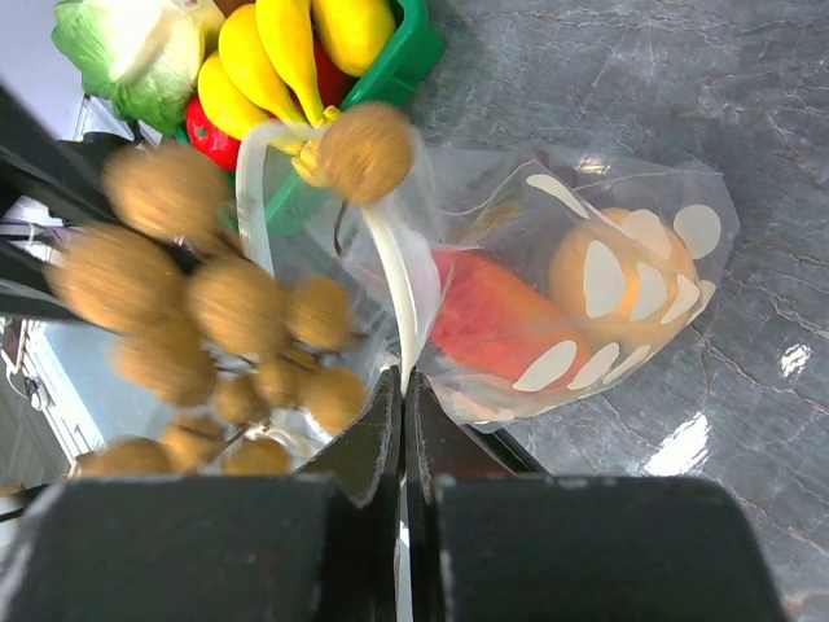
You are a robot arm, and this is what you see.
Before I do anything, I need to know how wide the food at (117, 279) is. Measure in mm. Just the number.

30

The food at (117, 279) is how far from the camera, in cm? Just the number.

13.0

